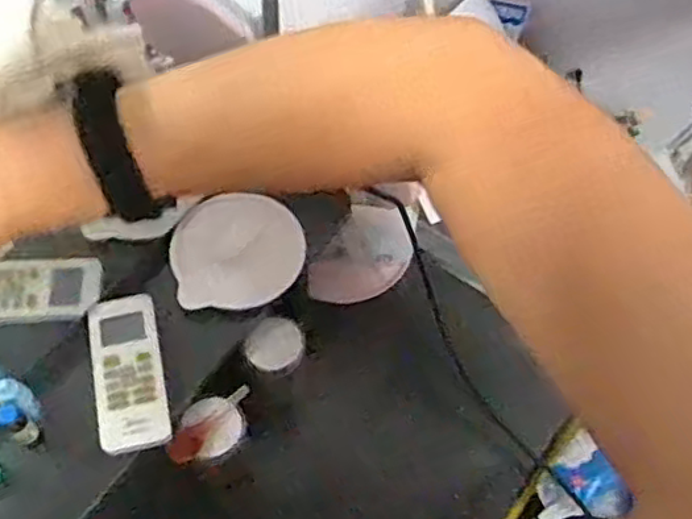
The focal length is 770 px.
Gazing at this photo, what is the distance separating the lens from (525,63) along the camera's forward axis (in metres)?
0.31

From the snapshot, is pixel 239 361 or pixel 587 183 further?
pixel 239 361

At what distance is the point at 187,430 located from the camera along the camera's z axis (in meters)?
0.64

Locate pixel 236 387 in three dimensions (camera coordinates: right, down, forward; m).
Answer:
(-0.094, 0.110, 0.657)

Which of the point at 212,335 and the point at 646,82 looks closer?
the point at 212,335

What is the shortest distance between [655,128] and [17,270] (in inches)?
24.16

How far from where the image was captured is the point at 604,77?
77.8 centimetres

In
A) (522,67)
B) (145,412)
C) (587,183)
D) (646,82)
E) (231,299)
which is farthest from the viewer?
(646,82)

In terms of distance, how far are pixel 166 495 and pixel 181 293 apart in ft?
0.56

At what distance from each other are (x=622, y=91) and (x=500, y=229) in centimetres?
54.9

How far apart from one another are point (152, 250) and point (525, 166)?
1.502 ft

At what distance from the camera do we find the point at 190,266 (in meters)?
0.68

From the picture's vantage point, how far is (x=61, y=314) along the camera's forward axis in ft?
2.11

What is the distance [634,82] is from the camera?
75.7cm

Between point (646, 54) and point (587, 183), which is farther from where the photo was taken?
point (646, 54)

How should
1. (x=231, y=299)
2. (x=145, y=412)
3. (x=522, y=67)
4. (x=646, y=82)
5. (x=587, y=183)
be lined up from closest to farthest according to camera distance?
(x=587, y=183)
(x=522, y=67)
(x=145, y=412)
(x=231, y=299)
(x=646, y=82)

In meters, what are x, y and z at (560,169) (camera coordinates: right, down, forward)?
(0.079, -0.033, 0.282)

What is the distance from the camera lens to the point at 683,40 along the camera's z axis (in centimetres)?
68.2

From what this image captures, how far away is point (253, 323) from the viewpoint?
67.1cm

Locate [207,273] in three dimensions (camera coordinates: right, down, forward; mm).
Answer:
(-122, 12, 674)

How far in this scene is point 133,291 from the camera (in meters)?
0.66

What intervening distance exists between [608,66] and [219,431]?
0.51 m

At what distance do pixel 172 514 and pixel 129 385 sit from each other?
0.12m
